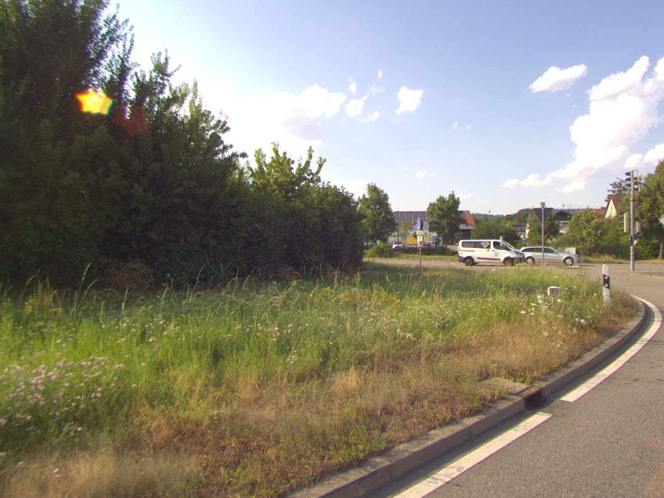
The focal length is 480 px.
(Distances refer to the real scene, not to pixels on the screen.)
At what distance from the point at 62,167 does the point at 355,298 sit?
806cm

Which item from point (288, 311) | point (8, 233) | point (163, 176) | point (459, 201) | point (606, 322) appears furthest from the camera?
point (459, 201)

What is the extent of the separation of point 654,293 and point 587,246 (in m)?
43.2

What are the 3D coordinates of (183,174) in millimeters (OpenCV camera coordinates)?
(-4149, -1994, 13580)

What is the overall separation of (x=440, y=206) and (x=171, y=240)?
54.8 meters

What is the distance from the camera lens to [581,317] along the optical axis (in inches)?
302

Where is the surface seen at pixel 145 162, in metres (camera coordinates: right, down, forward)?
(-5.24, -2.33, 13.68)

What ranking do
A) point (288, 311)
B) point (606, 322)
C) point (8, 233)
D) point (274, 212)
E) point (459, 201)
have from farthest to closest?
point (459, 201) → point (274, 212) → point (8, 233) → point (606, 322) → point (288, 311)

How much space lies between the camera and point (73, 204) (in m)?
11.7

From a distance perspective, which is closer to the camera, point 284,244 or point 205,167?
point 205,167

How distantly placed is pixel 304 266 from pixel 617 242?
51495 mm

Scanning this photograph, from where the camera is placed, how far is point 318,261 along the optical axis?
18750 millimetres

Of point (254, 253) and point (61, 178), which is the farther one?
point (254, 253)

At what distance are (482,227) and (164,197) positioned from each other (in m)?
44.8

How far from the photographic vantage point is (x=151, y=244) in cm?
1386

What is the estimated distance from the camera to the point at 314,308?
7053 mm

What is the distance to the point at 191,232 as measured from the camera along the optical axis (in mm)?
13870

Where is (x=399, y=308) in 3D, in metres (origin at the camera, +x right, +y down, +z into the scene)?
(1.07, 0.91, 7.65)

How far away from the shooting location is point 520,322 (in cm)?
806

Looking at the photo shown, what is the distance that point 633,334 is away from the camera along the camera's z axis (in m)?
8.01

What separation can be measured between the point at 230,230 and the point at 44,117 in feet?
18.4

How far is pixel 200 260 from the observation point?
14041 mm

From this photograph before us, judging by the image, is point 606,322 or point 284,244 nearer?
point 606,322
